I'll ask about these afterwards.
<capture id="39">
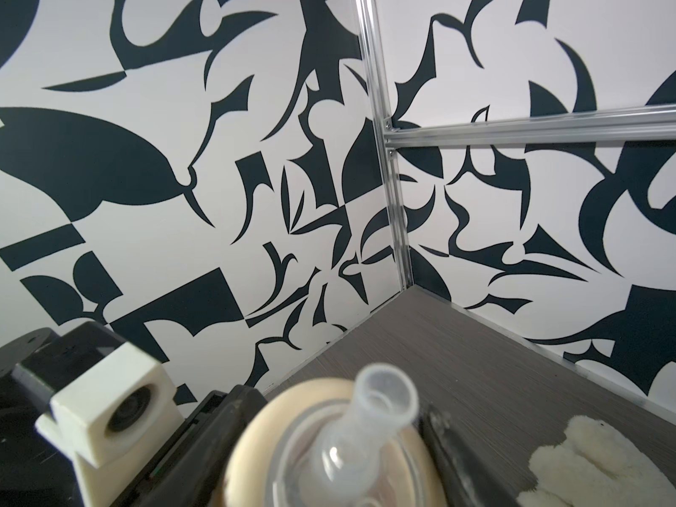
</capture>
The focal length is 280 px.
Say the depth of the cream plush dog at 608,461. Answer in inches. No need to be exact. Approx. 12 inches
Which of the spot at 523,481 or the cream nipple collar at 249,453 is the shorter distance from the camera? The cream nipple collar at 249,453
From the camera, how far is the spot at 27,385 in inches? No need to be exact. Approx. 4 inches
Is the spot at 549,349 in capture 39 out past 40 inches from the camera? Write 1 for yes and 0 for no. 0
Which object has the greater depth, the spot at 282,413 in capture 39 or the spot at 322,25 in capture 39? The spot at 322,25 in capture 39
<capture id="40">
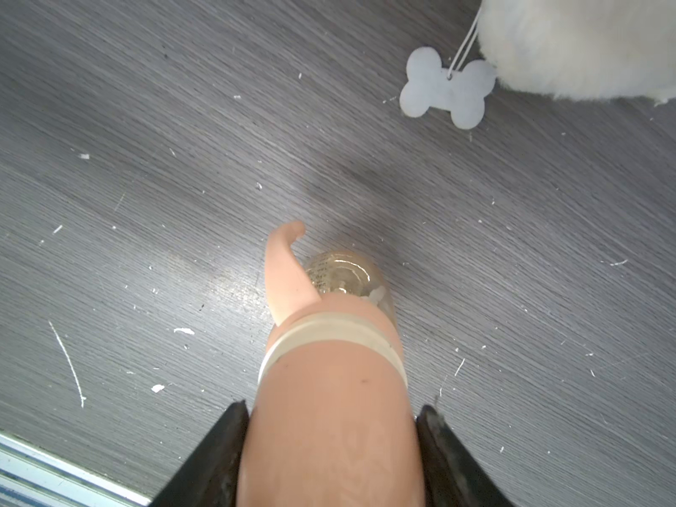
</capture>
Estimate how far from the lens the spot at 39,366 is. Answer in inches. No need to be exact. Approx. 10 inches
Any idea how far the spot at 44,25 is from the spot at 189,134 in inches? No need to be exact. Approx. 4 inches
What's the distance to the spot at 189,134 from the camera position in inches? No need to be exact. Approx. 8 inches
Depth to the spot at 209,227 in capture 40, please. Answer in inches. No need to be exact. Approx. 8 inches
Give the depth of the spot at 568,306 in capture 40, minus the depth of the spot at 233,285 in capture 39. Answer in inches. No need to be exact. -16 inches
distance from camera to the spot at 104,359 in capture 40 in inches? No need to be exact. Approx. 9 inches
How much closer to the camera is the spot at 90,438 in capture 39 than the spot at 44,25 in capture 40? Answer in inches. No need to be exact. 3 inches
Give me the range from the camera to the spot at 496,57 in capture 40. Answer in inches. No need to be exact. Approx. 6 inches
